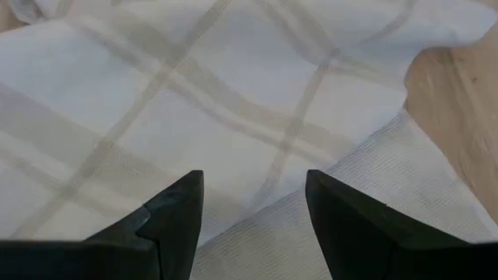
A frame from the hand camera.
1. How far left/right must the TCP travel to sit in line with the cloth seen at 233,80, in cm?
0.9 centimeters to the left
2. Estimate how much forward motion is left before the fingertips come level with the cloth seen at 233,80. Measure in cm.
Approximately 7.1 centimeters
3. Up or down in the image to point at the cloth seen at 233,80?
Up
